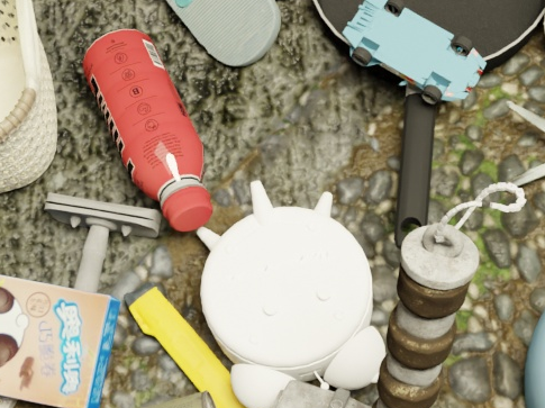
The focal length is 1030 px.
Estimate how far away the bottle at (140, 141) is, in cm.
81.3
